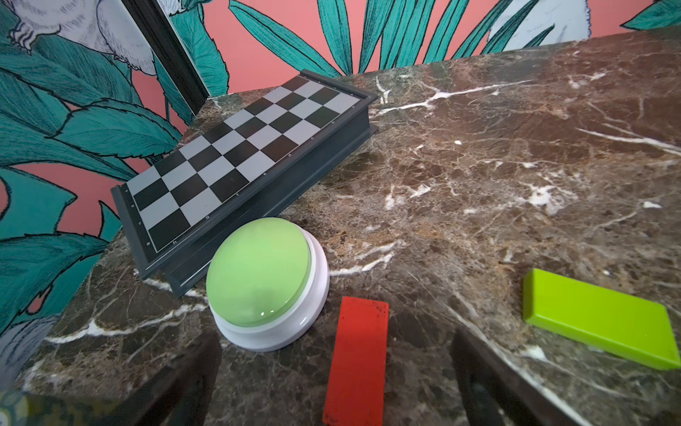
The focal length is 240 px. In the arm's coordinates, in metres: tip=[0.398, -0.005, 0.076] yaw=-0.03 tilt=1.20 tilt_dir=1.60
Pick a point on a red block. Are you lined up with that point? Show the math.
Red block: at (353, 405)
Going straight down, the gripper lands at: (350, 366)
Error right in the image ≈ 0.000 m
Error up in the image ≈ -0.016 m
Image right, in the arm's axes = (cos(yaw), sin(yaw)) = (cos(-0.03), sin(-0.03)) = (1.000, -0.030)
Image up, in the arm's axes = (-sin(yaw), cos(yaw)) = (0.030, 1.000)
Move = error right × image right + error up × image up = 0.000 × (1.000, -0.030) + (-0.016) × (0.030, 1.000) = (0.000, -0.016) m
Target = tip + move = (0.398, -0.005) + (0.000, -0.016) = (0.398, -0.021) m
Distance to move = √(0.000² + (-0.016)²) = 0.016 m
Lined up (within 0.02 m)? 0.016 < 0.02, so yes
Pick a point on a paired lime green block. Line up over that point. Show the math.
Paired lime green block: at (606, 321)
Going straight down, the gripper lands at: (350, 366)
Error right in the image ≈ 0.135 m
Error up in the image ≈ 0.013 m
Image right, in the arm's axes = (cos(yaw), sin(yaw)) = (cos(-0.03), sin(-0.03)) = (1.000, -0.030)
Image up, in the arm's axes = (-sin(yaw), cos(yaw)) = (0.030, 1.000)
Move = error right × image right + error up × image up = 0.135 × (1.000, -0.030) + 0.013 × (0.030, 1.000) = (0.135, 0.009) m
Target = tip + move = (0.398, -0.005) + (0.135, 0.009) = (0.533, 0.004) m
Distance to move = √(0.135² + 0.009²) = 0.135 m
Lined up before moving (within 0.02 m)? 0.135 ≥ 0.02, so no
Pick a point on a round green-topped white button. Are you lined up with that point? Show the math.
Round green-topped white button: at (259, 271)
Going straight down, the gripper lands at: (350, 366)
Error right in the image ≈ -0.055 m
Error up in the image ≈ 0.048 m
Image right, in the arm's axes = (cos(yaw), sin(yaw)) = (cos(-0.03), sin(-0.03)) = (1.000, -0.030)
Image up, in the arm's axes = (-sin(yaw), cos(yaw)) = (0.030, 1.000)
Move = error right × image right + error up × image up = -0.055 × (1.000, -0.030) + 0.048 × (0.030, 1.000) = (-0.054, 0.050) m
Target = tip + move = (0.398, -0.005) + (-0.054, 0.050) = (0.344, 0.045) m
Distance to move = √((-0.054)² + 0.050²) = 0.074 m
Lined up (within 0.02 m)? 0.074 ≥ 0.02, so no
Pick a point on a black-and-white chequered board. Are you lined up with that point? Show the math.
Black-and-white chequered board: at (178, 191)
Going straight down, the gripper lands at: (350, 366)
Error right in the image ≈ -0.143 m
Error up in the image ≈ 0.125 m
Image right, in the arm's axes = (cos(yaw), sin(yaw)) = (cos(-0.03), sin(-0.03)) = (1.000, -0.030)
Image up, in the arm's axes = (-sin(yaw), cos(yaw)) = (0.030, 1.000)
Move = error right × image right + error up × image up = -0.143 × (1.000, -0.030) + 0.125 × (0.030, 1.000) = (-0.139, 0.129) m
Target = tip + move = (0.398, -0.005) + (-0.139, 0.129) = (0.259, 0.124) m
Distance to move = √((-0.139)² + 0.129²) = 0.190 m
Lined up (within 0.02 m)? 0.190 ≥ 0.02, so no
